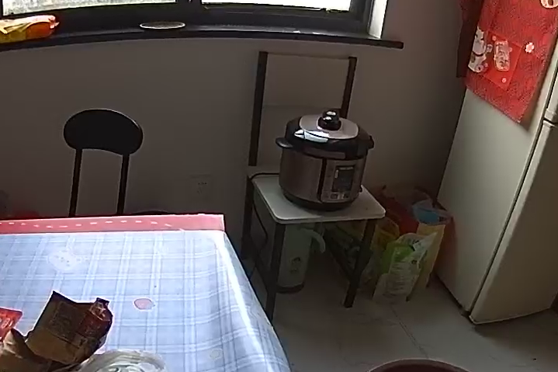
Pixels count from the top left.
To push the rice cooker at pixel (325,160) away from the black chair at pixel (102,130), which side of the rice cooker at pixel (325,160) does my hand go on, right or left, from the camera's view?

left

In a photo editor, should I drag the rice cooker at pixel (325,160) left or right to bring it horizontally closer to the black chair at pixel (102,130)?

left

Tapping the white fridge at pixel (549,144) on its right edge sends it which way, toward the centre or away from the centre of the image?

toward the centre

